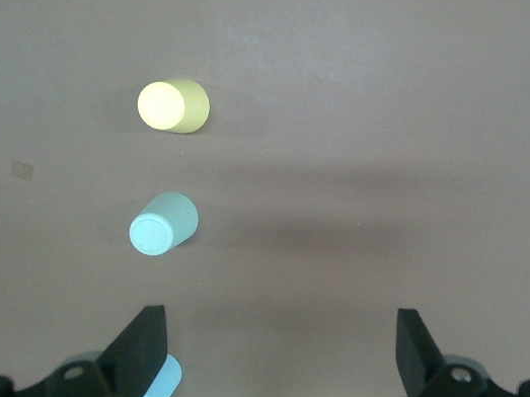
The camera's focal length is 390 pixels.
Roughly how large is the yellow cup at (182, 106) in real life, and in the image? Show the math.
Actual size ≈ 9.5 cm
Opposite edges: (138, 106), (209, 106)
Size in pixels = 209 − 138 = 71 px
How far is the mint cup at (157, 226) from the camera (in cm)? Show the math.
Actual size ≈ 9.9 cm
Opposite edges: (133, 243), (193, 203)
Size in pixels = √((193 − 133)² + (243 − 203)²) = 72 px
Depth = focal length × actual size ÷ size in pixels = 390 × 9.9 ÷ 72 = 53.6 cm
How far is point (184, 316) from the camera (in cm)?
60.3
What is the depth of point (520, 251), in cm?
58.4
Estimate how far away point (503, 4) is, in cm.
52.4
